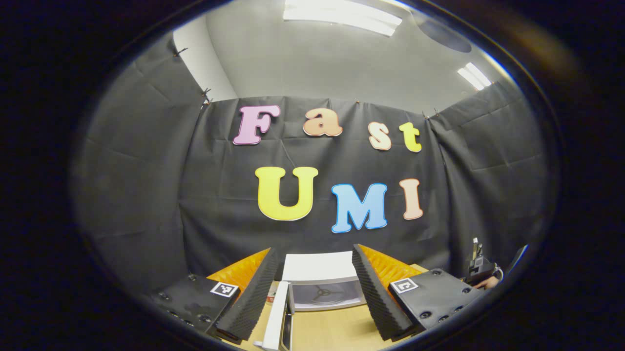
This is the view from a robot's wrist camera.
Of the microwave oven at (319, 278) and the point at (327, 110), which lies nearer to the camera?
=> The microwave oven at (319, 278)
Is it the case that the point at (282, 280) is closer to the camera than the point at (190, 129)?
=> Yep
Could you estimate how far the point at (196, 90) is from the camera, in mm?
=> Around 747 mm
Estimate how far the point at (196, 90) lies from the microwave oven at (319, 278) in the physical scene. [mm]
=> Around 1499 mm
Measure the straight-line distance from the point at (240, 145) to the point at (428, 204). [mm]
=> Around 1356 mm
